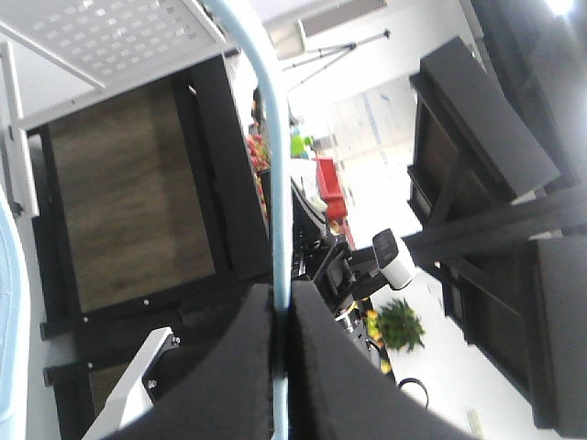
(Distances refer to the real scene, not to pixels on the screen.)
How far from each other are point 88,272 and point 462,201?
3.419 ft

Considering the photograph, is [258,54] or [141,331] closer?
[258,54]

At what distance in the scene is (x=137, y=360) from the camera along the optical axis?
1.520 feet

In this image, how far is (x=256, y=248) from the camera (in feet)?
3.829

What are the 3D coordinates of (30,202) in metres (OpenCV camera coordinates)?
(-0.724, -0.005, 1.311)

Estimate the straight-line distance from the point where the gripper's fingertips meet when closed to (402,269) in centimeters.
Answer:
31.2

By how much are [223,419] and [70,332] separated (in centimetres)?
143.8

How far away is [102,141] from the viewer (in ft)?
4.397

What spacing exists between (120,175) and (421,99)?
2.792 feet

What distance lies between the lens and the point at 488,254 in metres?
1.072

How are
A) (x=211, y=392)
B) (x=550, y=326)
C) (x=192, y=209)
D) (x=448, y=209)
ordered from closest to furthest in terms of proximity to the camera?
(x=211, y=392)
(x=550, y=326)
(x=448, y=209)
(x=192, y=209)

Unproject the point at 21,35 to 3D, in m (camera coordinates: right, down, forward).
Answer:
(-0.576, -0.373, 1.003)

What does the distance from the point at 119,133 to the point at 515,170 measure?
41.21 inches

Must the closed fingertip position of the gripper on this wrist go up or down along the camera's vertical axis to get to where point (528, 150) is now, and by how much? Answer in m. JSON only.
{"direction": "up", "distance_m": 0.148}

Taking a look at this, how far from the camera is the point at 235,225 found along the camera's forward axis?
3.937 feet

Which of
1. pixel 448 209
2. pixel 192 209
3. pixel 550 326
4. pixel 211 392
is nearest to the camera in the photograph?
pixel 211 392

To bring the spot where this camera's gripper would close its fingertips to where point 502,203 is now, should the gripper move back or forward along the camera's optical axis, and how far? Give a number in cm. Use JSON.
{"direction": "forward", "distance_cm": 85.9}

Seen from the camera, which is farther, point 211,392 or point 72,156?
point 72,156

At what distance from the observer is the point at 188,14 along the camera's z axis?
1076mm

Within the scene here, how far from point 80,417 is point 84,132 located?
32.55 inches

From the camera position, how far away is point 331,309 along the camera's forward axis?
434mm

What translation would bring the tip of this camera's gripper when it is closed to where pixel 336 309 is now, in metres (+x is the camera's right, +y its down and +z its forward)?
(0.051, 0.071, 0.313)

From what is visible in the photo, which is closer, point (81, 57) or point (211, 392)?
point (211, 392)

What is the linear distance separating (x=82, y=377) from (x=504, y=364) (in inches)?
50.58

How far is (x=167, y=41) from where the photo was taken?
3.818 ft

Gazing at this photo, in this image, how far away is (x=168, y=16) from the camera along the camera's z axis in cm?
107.0

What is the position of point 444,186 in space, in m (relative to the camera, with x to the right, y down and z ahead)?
(0.368, -0.039, 1.031)
